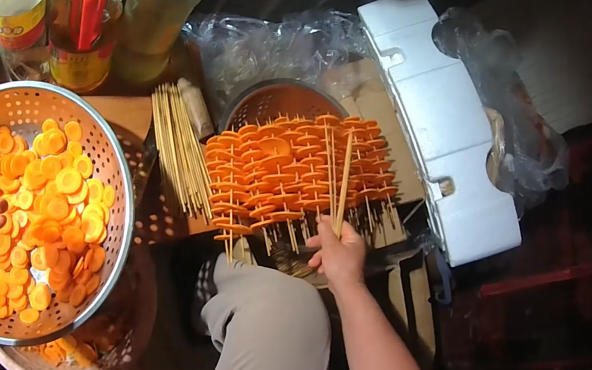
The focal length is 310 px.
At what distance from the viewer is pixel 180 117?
1.685 feet

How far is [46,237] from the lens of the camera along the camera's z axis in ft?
1.065

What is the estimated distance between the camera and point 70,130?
0.362 meters

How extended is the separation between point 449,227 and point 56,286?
66.0 centimetres

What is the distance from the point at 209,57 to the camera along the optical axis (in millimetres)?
610

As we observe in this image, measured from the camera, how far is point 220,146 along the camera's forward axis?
51.2 cm

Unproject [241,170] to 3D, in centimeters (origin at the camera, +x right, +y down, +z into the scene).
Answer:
(-8.9, -2.4, 50.6)

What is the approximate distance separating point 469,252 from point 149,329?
619 millimetres

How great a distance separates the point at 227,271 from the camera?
1.775ft

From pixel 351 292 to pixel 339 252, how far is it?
59mm

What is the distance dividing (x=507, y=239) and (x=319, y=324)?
0.408 m

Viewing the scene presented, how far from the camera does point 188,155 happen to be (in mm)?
506

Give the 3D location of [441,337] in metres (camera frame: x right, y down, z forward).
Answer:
(0.691, 0.692, 1.206)

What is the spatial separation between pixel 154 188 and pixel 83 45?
253mm

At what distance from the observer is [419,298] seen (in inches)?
31.39

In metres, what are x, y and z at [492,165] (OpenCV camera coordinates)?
(0.381, -0.044, 0.514)

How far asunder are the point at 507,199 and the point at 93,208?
0.701 metres

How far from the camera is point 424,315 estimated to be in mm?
787
